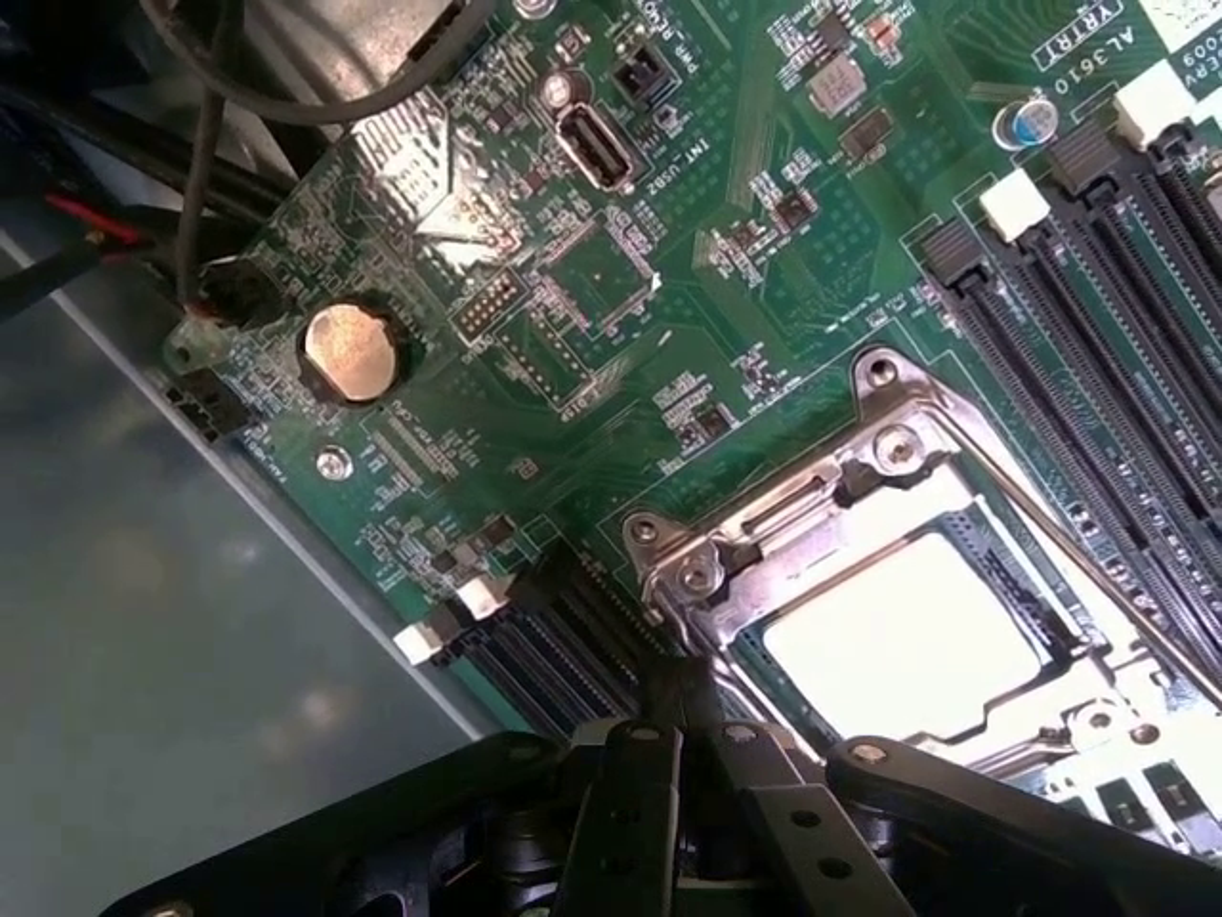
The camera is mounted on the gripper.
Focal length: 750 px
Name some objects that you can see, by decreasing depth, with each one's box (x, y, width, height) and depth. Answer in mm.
black memory slot: [462, 644, 113, 95]; 173 mm
black memory slot: [519, 615, 115, 101]; 168 mm
black memory slot: [496, 619, 115, 103]; 166 mm
black memory slot: [548, 581, 97, 105]; 163 mm
black memory slot: [548, 554, 120, 118]; 161 mm
black cable: [0, 76, 290, 148]; 155 mm
green circuit board: [168, 0, 1054, 623]; 137 mm
black cable: [176, 0, 68, 309]; 126 mm
black memory slot: [955, 283, 267, 395]; 125 mm
black memory slot: [1002, 235, 209, 296]; 122 mm
black memory slot: [1081, 195, 141, 273]; 119 mm
black memory slot: [1132, 170, 90, 246]; 113 mm

